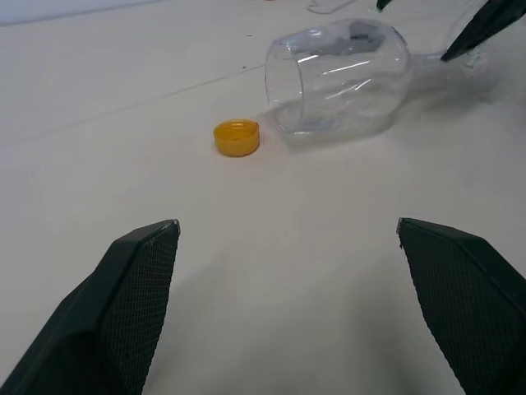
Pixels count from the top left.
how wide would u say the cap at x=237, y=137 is 29 millimeters
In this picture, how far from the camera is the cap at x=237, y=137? 222 millimeters
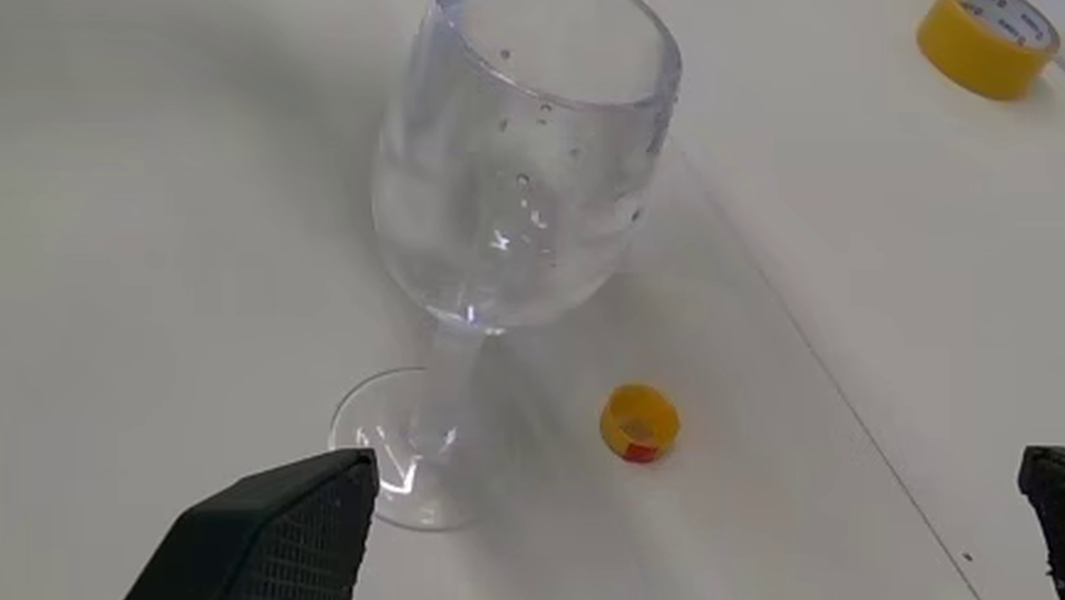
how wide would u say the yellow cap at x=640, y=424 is 29 millimeters
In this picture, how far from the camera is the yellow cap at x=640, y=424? 372 millimeters
